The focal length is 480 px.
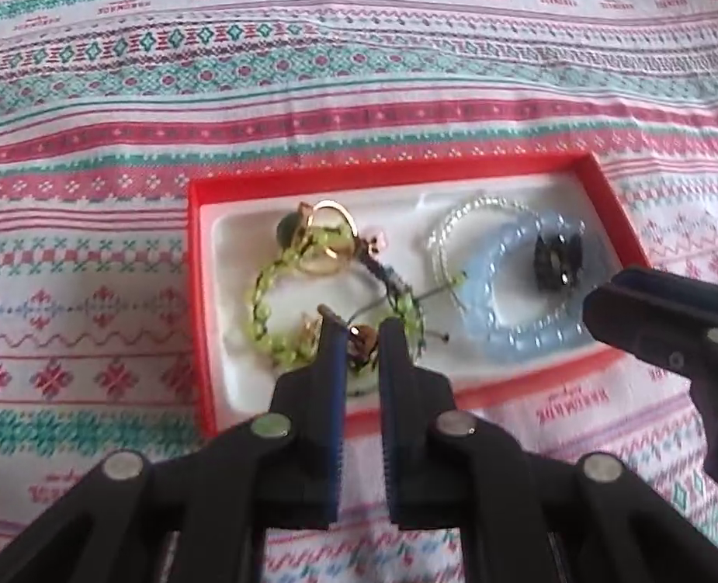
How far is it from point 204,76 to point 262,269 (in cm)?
14.4

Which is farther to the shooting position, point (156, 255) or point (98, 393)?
point (156, 255)

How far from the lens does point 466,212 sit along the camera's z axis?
195mm

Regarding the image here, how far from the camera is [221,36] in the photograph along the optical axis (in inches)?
9.46

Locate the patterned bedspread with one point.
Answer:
(147, 76)

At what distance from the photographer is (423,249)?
0.19 meters

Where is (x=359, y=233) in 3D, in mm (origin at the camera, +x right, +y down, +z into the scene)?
(0, -22, 183)

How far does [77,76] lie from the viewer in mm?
217

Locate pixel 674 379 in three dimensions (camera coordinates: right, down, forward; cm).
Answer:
(16.6, 5.4, 21.2)

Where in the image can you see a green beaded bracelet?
(272,301)

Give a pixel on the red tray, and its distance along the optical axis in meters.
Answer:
(396, 177), 0.186 meters

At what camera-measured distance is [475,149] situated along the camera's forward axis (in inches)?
10.15

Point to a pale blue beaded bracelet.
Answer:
(504, 317)

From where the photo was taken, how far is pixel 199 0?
0.27 m

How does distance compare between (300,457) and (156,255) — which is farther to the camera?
(156,255)

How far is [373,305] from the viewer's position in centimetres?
17.5

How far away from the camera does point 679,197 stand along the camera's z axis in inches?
10.27

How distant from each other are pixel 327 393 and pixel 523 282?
4.81 inches

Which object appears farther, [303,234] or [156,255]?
[156,255]

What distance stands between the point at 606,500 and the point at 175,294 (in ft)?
0.59

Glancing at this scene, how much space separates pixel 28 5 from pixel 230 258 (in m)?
0.29
